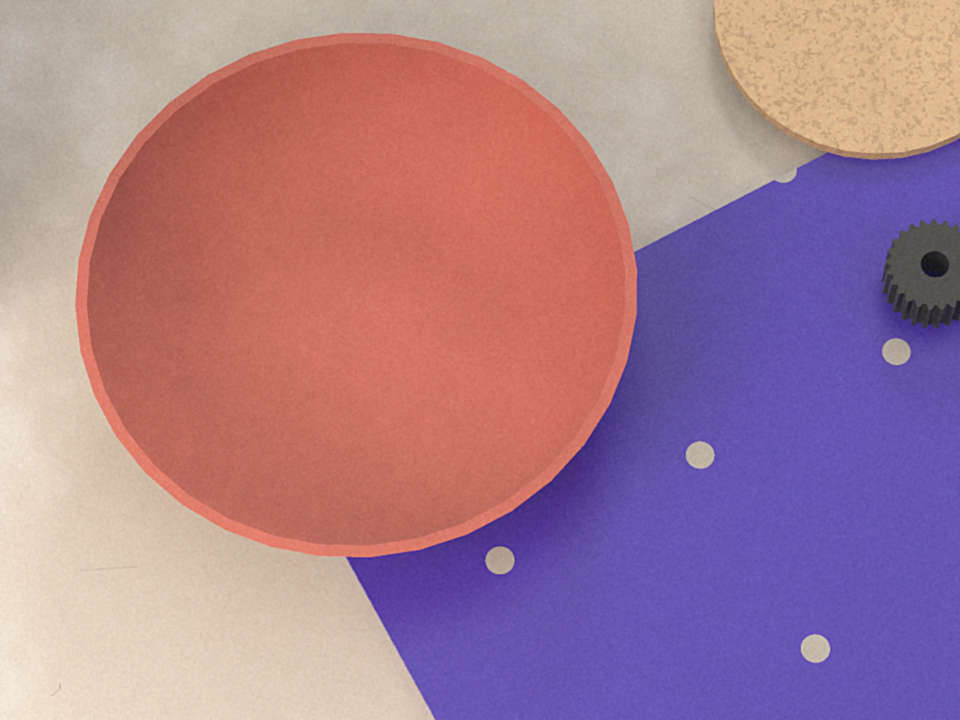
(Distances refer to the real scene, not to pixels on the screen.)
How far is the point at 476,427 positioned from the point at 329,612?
0.062 metres

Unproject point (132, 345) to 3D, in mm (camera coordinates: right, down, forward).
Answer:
(-91, -4, 882)

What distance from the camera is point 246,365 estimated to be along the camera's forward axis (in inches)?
35.22

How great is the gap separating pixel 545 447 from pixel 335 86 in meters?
0.116

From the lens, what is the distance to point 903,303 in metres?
0.893

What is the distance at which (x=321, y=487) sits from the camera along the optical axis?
34.59 inches

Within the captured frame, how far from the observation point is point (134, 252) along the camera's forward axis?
889 mm

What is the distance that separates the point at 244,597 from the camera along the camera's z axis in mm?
880

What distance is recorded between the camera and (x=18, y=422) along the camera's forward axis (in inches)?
35.35

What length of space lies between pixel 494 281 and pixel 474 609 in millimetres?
90

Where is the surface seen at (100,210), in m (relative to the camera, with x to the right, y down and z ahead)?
(-0.099, -0.039, 0.878)

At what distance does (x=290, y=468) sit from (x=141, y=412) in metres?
0.042

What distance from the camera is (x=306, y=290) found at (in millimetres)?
901

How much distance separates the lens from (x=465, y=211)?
0.906 metres
